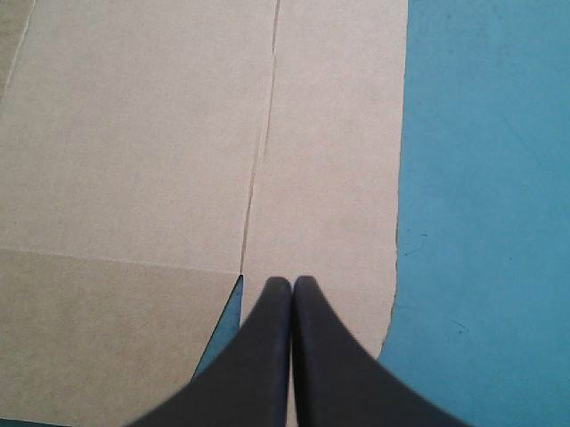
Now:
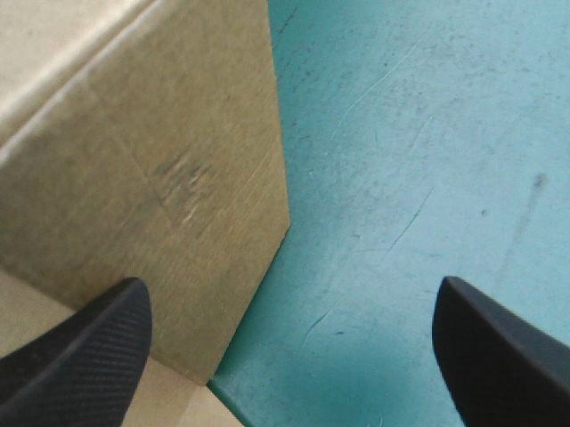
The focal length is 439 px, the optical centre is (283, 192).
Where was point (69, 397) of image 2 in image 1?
on the gripper
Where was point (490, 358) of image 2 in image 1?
on the gripper
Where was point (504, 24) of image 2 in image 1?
out of view
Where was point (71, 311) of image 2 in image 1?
on the gripper
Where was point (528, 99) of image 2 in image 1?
out of view
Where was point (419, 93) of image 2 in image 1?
out of view
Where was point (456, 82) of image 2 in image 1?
out of view
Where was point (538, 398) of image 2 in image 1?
on the gripper
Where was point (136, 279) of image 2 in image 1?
on the gripper
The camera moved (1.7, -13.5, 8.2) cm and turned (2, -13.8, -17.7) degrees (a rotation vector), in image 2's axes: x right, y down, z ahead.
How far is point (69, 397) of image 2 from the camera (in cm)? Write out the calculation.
In image 1: it moves with the camera, so can't triangulate
Depth ≈ 8.1 cm
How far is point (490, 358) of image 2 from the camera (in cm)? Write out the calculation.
In image 1: it moves with the camera, so can't triangulate
Depth ≈ 9.2 cm
